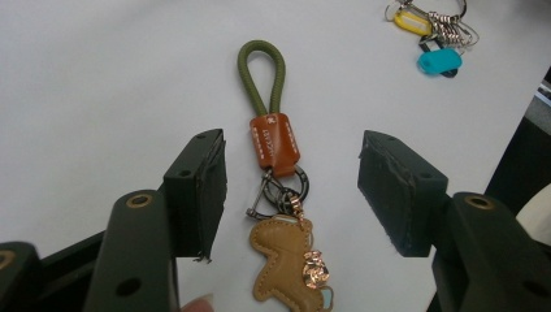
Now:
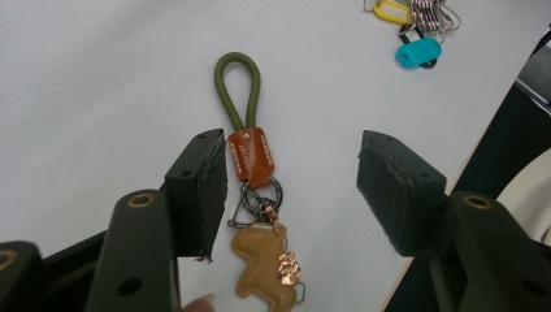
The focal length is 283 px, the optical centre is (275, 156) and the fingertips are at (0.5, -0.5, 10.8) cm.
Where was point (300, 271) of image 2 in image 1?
[328, 273]
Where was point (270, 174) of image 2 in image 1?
[295, 163]
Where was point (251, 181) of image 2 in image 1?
[274, 168]
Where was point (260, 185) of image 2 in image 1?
[284, 174]
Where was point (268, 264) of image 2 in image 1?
[291, 263]
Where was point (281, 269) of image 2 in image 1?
[306, 270]
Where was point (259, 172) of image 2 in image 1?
[283, 159]
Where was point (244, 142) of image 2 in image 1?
[268, 127]
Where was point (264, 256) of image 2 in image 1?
[287, 253]
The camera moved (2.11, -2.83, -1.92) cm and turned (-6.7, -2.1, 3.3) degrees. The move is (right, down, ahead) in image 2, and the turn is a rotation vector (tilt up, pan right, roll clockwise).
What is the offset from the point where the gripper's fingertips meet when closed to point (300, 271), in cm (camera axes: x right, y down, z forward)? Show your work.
In image 1: (328, 273)
Lens distortion: small
Corrected for the turn = (328, 273) rotated by (6.7, 2.1, -3.3) degrees = (342, 233)
Shift in x = 342 - 300 = 42 px
Pixels from centre = 342 - 275 = 67 px
Depth = (focal length * move right - pixels from centre * move ahead) / shift = (283 * 2.11 - 67 * (-1.92)) / 42 = (597.13 - (-128.64)) / 42 = 725.77 / 42 = 17.3 cm
Right of the camera = (x - centre x) * depth / focal length = (300 - 275) * 17.3 / 283 = 1.5 cm
Down from the camera = (y - centre y) * depth / focal length = (271 - 156) * 17.3 / 283 = 7.0 cm
Offset = (right, down, depth) - fingertips = (1.5, 7.0, 17.3) - (0.5, -0.5, 10.8) = (1.0, 7.5, 6.5) cm
Is that point where the fingertips would close? no
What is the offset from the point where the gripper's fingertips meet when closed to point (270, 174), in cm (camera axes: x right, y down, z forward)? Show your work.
In image 1: (295, 163)
Lens distortion: small
Corrected for the turn = (295, 163) rotated by (6.7, 2.1, -3.3) degrees = (305, 128)
Shift in y = 128 - 174 = -46 px
Pixels from centre = 128 - 156 = -28 px
Depth = (focal length * move down - pixels from centre * move ahead) / shift = (283 * (-2.83) - (-28) * (-1.92)) / (-46) = (-800.89 - 53.76) / (-46) = -854.65 / (-46) = 18.6 cm
Right of the camera = (x - centre x) * depth / focal length = (270 - 275) * 18.6 / 283 = -0.3 cm
Down from the camera = (y - centre y) * depth / focal length = (174 - 156) * 18.6 / 283 = 1.2 cm
Offset = (right, down, depth) - fingertips = (-0.3, 1.2, 18.6) - (0.5, -0.5, 10.8) = (-0.8, 1.7, 7.8) cm
Is that point where the fingertips would close? no
